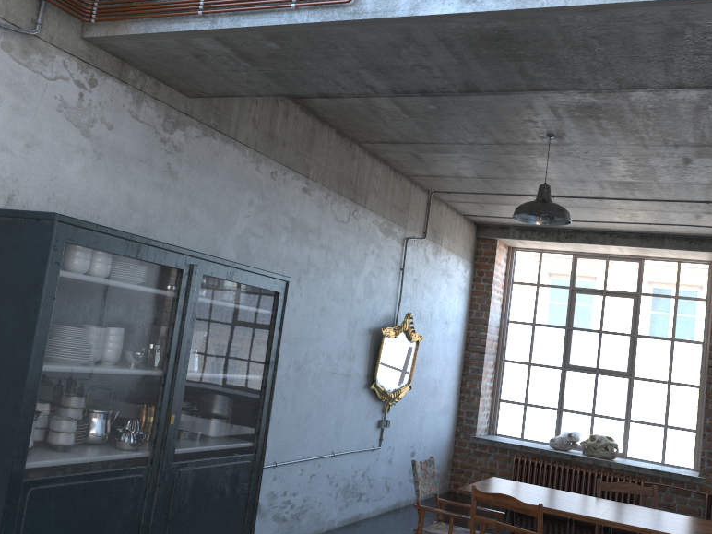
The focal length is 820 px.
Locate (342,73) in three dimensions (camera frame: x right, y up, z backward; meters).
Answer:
(-0.08, 1.14, -4.76)

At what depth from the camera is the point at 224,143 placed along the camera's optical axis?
6120 millimetres

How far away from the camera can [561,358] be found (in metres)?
12.3

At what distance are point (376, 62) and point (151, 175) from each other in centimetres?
180

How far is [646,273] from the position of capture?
11978 millimetres

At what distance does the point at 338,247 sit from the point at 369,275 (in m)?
0.86

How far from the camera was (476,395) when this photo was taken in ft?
39.2

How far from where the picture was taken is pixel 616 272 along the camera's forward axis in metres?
12.2

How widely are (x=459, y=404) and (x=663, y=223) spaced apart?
3818mm

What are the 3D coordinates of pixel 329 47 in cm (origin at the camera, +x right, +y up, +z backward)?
(-14, 118, -437)

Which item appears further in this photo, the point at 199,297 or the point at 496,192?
the point at 496,192

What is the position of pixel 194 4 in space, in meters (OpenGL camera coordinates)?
(-0.87, 1.42, -4.34)

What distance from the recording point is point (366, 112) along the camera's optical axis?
7173mm

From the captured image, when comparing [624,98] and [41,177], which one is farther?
[624,98]

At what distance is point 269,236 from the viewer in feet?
22.4

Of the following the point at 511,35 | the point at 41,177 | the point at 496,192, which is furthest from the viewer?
the point at 496,192

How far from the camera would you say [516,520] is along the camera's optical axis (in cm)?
1039

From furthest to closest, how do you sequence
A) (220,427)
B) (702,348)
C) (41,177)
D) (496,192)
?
(702,348), (496,192), (220,427), (41,177)

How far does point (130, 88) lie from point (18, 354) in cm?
203

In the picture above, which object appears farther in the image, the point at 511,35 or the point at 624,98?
the point at 624,98

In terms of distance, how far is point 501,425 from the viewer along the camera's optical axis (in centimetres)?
1252

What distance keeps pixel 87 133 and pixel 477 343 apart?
8.20 meters

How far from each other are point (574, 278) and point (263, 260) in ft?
22.7
